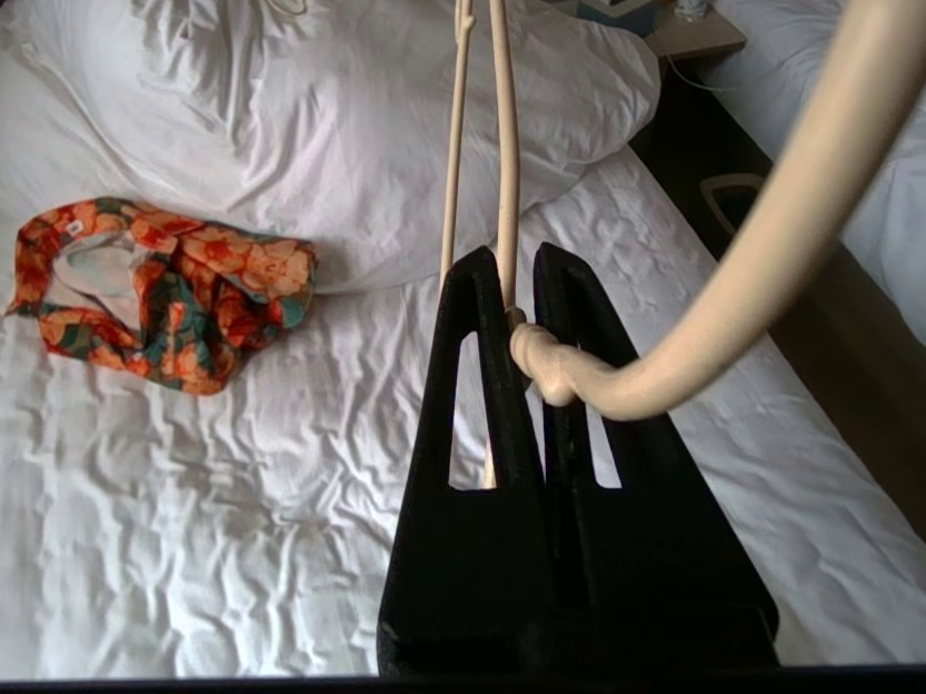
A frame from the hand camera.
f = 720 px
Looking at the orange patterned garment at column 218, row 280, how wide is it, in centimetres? 22.1 cm
